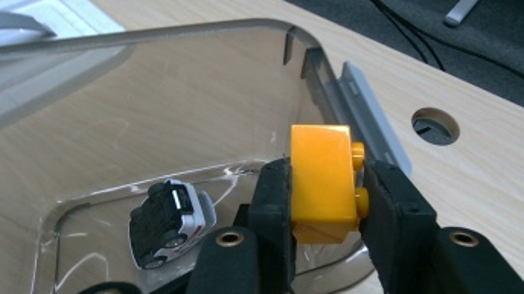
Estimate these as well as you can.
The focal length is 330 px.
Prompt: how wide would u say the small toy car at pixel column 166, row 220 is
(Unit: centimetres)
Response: 4.5

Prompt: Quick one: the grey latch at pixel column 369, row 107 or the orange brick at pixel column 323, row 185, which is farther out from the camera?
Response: grey latch

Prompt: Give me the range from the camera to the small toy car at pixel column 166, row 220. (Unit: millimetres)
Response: 211

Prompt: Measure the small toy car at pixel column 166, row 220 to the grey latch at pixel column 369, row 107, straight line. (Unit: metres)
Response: 0.143

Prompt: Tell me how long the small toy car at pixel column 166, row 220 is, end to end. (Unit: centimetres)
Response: 6.4

